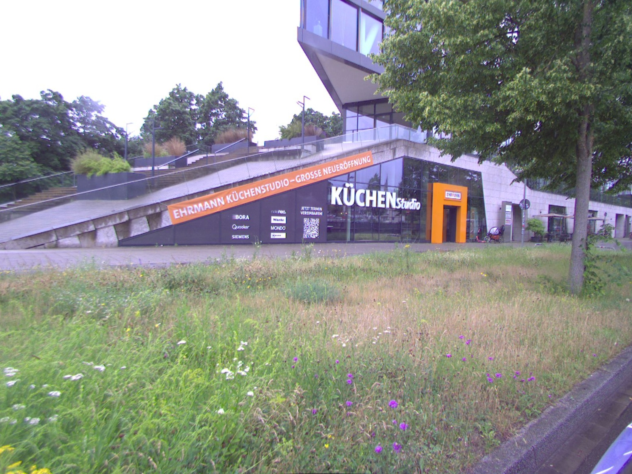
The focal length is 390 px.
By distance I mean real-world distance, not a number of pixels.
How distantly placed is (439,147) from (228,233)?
34.9 ft

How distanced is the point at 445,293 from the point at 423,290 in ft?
1.98

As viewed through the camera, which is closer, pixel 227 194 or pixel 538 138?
pixel 538 138

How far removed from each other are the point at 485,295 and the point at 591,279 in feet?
9.30

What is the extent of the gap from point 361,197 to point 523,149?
14.0m

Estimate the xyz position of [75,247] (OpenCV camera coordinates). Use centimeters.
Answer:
(-871, 37, 1442)

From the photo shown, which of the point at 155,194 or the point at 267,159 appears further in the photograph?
the point at 267,159

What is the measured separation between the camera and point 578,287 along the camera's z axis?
7311mm

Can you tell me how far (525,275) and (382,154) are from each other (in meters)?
14.7

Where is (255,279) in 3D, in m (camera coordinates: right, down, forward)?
(-1.14, 0.76, 7.47)

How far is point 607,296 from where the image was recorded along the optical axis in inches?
282

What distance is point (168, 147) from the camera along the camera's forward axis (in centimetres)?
2491

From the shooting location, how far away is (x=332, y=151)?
2275 cm

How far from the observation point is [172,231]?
16383mm

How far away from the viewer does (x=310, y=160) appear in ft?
67.8

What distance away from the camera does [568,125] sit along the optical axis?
7.24 meters

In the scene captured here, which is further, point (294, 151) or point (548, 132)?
point (294, 151)

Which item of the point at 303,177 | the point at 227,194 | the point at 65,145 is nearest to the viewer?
the point at 227,194

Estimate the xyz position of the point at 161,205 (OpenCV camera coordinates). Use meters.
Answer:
(-6.29, -1.23, 16.10)

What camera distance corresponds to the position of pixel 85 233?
14.6 m

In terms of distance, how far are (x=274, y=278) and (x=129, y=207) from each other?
10743 millimetres

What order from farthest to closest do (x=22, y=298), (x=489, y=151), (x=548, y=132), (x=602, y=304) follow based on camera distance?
(x=489, y=151) → (x=548, y=132) → (x=602, y=304) → (x=22, y=298)

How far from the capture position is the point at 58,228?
14073 millimetres
